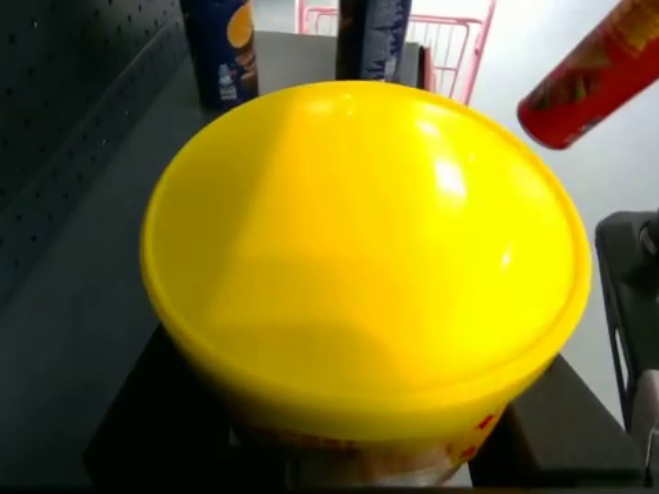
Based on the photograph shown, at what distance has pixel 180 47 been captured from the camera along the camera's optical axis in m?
0.549

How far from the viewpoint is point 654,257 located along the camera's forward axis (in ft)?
1.633

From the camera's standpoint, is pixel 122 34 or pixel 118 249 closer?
pixel 118 249

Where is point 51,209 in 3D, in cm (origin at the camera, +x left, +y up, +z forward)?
(23.8, 3.2, 36.9)

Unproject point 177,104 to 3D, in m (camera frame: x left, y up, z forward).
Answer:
(0.174, 0.163, 0.506)

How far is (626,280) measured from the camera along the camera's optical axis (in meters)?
0.499

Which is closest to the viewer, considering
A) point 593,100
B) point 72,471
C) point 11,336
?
point 72,471

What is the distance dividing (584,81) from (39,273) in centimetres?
49.7

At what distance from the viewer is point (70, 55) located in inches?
14.97

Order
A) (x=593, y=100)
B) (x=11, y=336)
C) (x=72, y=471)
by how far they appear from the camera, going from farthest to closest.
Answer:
(x=593, y=100), (x=11, y=336), (x=72, y=471)

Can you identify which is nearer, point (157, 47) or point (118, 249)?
point (118, 249)

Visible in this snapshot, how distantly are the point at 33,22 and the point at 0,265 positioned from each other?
191mm

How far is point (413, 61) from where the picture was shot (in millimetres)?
560

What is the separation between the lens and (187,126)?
477 mm

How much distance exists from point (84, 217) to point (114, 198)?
3.2 centimetres

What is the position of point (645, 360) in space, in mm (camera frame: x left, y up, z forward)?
(-298, -107, 438)

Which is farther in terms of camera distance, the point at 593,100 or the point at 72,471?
the point at 593,100

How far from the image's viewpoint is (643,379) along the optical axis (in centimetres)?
42.5

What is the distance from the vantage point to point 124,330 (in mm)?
309

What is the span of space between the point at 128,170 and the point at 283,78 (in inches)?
8.58

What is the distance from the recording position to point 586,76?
0.413 metres

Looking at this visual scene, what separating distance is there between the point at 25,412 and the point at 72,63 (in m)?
0.292

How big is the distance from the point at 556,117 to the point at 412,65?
0.607 ft
